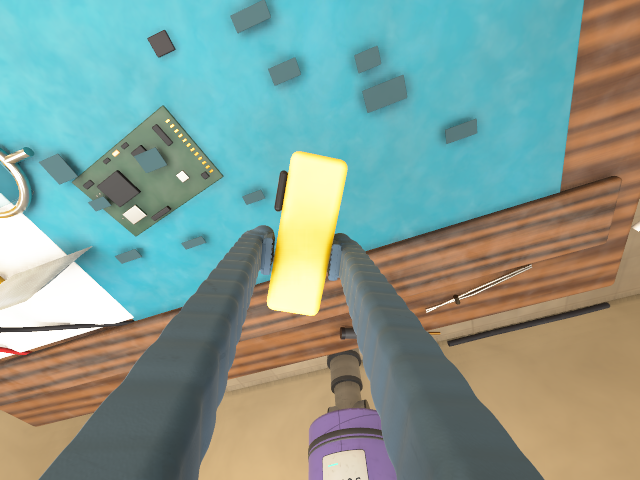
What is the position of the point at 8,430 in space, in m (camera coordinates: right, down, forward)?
(-2.088, 1.277, 1.840)

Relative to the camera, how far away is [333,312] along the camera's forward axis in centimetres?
68.3

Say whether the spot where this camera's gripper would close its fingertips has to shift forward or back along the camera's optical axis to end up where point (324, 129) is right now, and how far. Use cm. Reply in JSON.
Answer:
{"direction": "forward", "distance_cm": 16.4}

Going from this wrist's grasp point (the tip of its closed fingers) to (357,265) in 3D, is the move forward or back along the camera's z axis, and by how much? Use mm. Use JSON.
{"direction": "back", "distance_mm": 94}

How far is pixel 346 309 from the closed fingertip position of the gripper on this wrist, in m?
0.42

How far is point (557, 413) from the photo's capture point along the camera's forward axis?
1.44 meters

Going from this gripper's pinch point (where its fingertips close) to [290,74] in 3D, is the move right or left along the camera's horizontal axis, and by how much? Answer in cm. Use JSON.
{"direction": "left", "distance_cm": 2.3}

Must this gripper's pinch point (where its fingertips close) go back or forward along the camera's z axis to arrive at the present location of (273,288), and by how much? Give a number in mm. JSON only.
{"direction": "back", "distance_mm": 30}

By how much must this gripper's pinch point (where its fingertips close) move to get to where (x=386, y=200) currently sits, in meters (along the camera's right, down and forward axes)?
(0.152, -0.091, 0.238)

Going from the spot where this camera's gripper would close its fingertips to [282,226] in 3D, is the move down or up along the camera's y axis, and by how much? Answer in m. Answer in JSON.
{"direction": "up", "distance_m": 0.026}

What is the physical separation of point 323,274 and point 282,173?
105 millimetres

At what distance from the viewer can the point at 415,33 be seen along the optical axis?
398 millimetres

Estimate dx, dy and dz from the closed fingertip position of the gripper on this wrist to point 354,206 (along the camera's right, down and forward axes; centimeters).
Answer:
(8.9, -8.0, 24.3)

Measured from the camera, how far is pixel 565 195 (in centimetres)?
53.0

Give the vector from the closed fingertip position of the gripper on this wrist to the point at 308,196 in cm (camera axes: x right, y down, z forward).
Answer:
(1.0, -5.4, -4.4)

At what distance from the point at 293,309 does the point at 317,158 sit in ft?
0.49

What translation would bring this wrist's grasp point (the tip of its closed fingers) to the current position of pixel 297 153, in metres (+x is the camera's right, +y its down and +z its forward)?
(0.000, -0.093, -0.049)

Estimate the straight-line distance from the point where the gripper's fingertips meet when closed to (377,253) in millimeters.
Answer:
322

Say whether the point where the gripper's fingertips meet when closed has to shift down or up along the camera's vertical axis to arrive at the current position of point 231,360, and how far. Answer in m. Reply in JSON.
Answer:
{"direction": "down", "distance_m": 0.040}

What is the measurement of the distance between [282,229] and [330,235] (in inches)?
1.84
